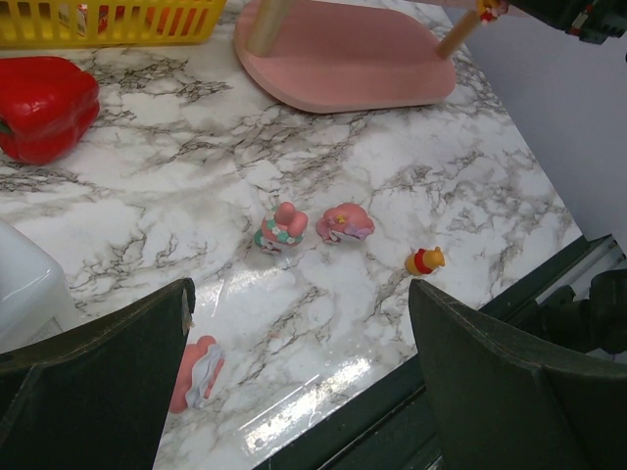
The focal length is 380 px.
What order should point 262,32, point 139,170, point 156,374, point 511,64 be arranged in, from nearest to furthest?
point 156,374, point 139,170, point 262,32, point 511,64

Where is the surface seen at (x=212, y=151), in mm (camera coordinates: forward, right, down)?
(415, -113, -96)

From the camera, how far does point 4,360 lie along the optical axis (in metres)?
0.075

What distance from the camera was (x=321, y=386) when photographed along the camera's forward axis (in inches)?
14.74

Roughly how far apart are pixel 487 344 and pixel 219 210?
1.127ft

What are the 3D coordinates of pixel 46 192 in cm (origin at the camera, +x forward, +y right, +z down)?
(32.6, -23.2, -4.1)

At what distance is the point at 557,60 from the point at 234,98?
61.8cm

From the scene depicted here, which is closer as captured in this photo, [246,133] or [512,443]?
[512,443]

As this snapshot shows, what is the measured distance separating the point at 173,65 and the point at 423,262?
368mm

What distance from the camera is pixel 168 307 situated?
125 millimetres

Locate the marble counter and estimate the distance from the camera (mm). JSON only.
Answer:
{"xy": [148, 196], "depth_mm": 365}

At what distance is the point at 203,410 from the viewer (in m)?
0.320

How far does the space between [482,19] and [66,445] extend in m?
0.414

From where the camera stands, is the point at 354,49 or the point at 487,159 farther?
the point at 487,159

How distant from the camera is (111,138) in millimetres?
369

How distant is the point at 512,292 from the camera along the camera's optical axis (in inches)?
21.85

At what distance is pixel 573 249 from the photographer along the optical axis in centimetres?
67.5

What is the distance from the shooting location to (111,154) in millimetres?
363
